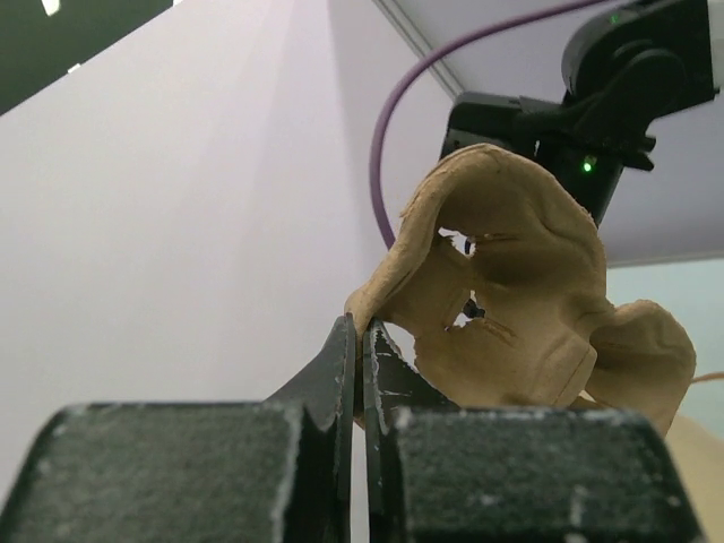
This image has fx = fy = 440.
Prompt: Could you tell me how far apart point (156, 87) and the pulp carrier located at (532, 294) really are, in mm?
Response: The distance separating point (156, 87) and the pulp carrier located at (532, 294) is roughly 676 millimeters.

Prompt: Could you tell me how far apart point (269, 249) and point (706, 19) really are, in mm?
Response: The distance separating point (269, 249) and point (706, 19) is roughly 623 millimeters.

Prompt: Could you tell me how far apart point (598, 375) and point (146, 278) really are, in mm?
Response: The distance separating point (598, 375) and point (146, 278) is roughly 607 millimeters.

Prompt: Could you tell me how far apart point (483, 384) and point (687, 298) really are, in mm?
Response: The distance separating point (483, 384) and point (687, 298) is roughly 746 millimeters.

